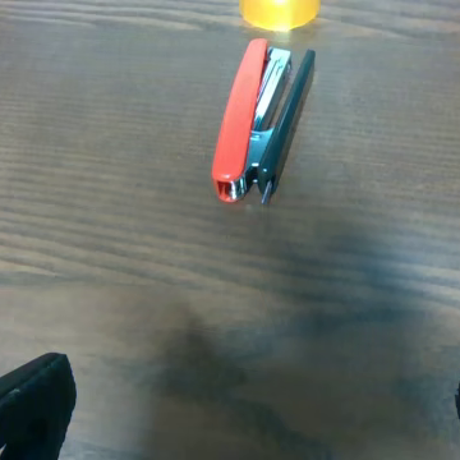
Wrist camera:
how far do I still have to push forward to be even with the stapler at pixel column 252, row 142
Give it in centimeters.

Approximately 13.2 centimeters.

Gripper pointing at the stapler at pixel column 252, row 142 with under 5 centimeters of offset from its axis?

Yes.

